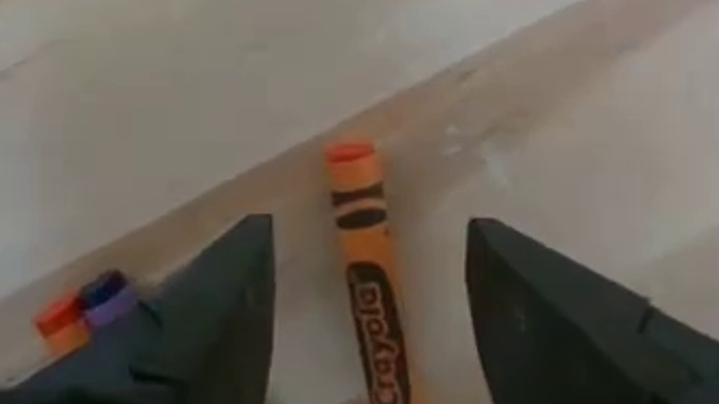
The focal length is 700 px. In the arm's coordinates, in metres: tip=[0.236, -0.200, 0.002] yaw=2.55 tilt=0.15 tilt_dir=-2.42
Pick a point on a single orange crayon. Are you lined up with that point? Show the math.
Single orange crayon: at (373, 340)
Where the gripper would land: (372, 241)
Error right in the image ≈ 0.001 m
Error up in the image ≈ -0.017 m
Image right, in the arm's axes = (cos(yaw), sin(yaw)) = (cos(2.55), sin(2.55)) = (-0.830, 0.558)
Image up, in the arm's axes = (-sin(yaw), cos(yaw)) = (-0.558, -0.830)
Move = error right · image right + error up · image up = 0.001 · (-0.830, 0.558) + (-0.017) · (-0.558, -0.830) = (0.009, 0.015) m
New position = tip + move = (0.236, -0.200) + (0.009, 0.015) = (0.245, -0.185) m
Distance to move = √(0.009² + 0.015²) = 0.017 m
Lined up (within 0.02 m)? 0.017 < 0.02, so yes
